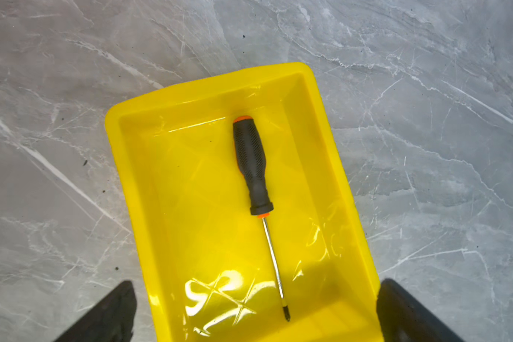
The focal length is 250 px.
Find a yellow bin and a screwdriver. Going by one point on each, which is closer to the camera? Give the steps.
Yellow bin: at (122, 153), depth ≈ 19.0 cm
Screwdriver: at (250, 164), depth ≈ 25.1 cm
Depths: 19.0 < 25.1
Closer: yellow bin
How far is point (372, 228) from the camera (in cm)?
29.8
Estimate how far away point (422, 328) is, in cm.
7.3
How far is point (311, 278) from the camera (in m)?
0.271
